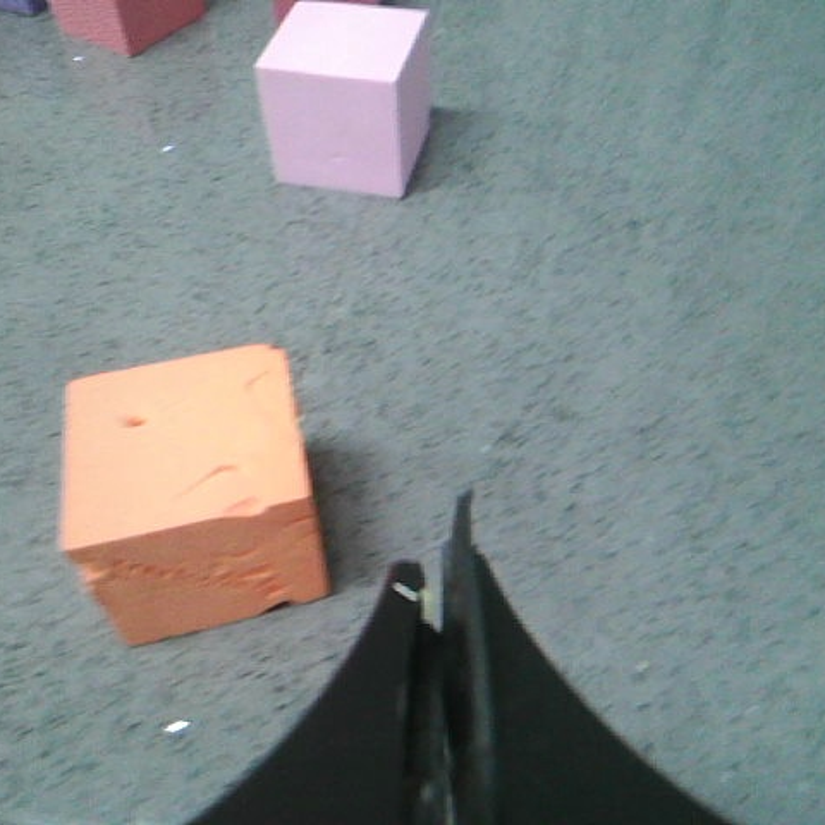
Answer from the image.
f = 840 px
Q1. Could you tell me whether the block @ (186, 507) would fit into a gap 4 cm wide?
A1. nope

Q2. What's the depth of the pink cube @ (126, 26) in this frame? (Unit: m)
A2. 0.473 m

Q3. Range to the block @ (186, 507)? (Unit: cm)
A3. 22.3 cm

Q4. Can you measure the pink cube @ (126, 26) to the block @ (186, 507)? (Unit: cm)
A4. 35.7 cm

